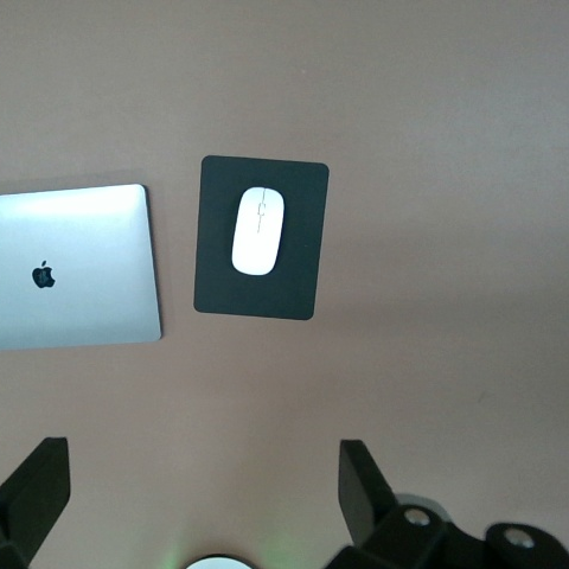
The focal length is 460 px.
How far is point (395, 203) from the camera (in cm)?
59.9
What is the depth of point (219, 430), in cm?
67.3
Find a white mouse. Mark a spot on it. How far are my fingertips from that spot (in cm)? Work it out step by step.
Where the fingertips would meet: at (203, 463), depth ≈ 16.4 cm
White mouse: at (261, 206), depth ≈ 58.0 cm
Forward = object depth - fingertip depth = 58.0 - 16.4 = 41.6 cm
Right of the fingertips ≈ 4.7 cm
Down from the fingertips ≈ -16.7 cm
Straight-line distance = √(forward² + right² + down²) = √(41.6² + 4.7² + (-16.7)²) = 45.1 cm
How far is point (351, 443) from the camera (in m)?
0.150
